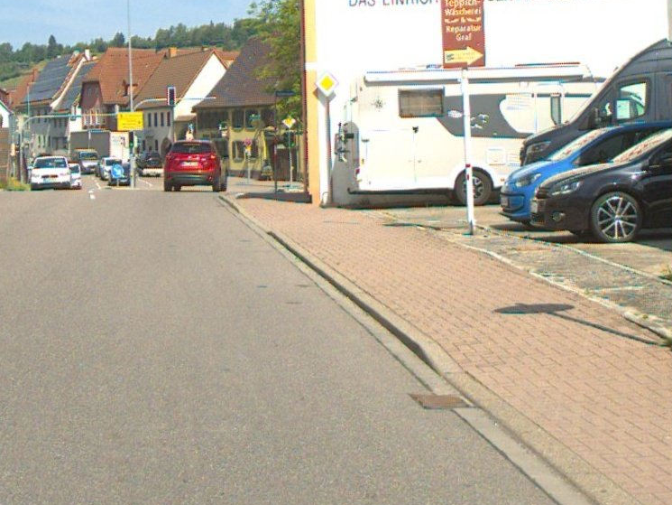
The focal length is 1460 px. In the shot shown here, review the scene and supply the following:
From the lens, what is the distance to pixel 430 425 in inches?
332

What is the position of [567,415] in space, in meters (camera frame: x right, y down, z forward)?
(1.32, 0.88, 8.60)

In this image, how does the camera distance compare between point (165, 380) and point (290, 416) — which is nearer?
point (290, 416)

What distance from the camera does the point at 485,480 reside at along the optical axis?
7.12 meters

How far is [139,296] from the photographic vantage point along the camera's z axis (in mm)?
14528

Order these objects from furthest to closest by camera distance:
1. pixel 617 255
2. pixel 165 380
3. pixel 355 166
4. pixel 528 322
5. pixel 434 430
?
pixel 355 166 > pixel 617 255 > pixel 528 322 > pixel 165 380 > pixel 434 430

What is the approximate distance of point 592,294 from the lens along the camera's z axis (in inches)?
507

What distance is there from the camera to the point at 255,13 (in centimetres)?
5968

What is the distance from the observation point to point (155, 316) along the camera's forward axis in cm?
1290

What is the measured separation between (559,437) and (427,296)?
239 inches

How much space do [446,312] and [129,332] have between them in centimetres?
279

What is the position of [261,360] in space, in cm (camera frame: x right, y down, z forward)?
(-54, 75, 1061)

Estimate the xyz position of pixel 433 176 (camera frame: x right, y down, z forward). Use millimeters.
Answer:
(2004, -1498, 30498)

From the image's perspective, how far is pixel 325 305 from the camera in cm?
1424

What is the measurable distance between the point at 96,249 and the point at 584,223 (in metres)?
6.87

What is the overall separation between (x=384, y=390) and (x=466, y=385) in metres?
0.54

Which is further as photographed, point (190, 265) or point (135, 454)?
point (190, 265)

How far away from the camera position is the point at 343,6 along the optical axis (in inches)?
1327

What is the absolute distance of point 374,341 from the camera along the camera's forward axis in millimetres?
11792

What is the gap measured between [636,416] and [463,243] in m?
10.9

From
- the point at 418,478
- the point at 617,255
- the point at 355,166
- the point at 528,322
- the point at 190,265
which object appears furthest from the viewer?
the point at 355,166

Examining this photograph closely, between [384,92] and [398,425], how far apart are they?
73.3 feet

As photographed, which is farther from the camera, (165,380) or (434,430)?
(165,380)
